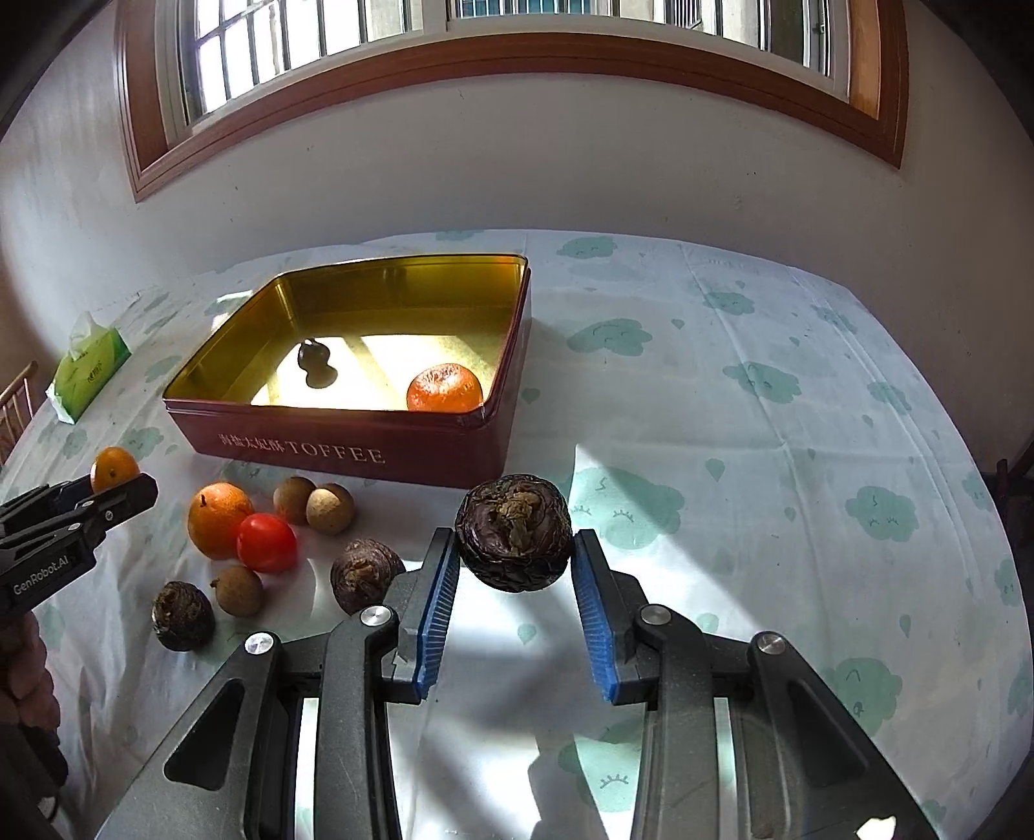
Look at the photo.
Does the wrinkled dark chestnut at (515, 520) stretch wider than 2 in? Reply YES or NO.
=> NO.
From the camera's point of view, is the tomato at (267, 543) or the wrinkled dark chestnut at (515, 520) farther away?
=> The tomato.
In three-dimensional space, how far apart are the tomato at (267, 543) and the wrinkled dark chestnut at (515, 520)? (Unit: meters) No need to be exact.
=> Around 0.13 m.
